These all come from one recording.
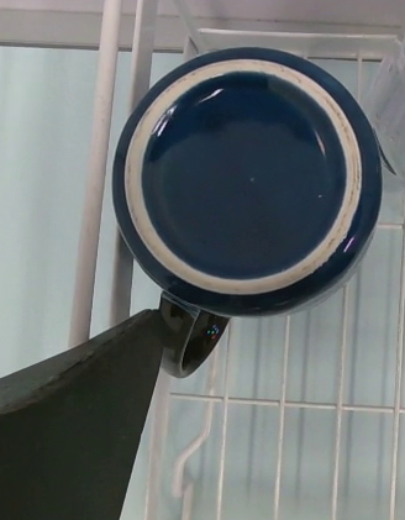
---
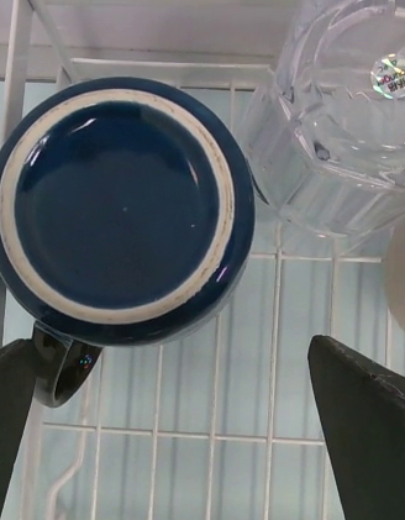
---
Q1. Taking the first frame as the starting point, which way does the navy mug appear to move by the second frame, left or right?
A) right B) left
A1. B) left

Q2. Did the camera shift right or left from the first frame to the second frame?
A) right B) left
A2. A) right

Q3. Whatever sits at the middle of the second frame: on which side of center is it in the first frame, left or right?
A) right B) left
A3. A) right

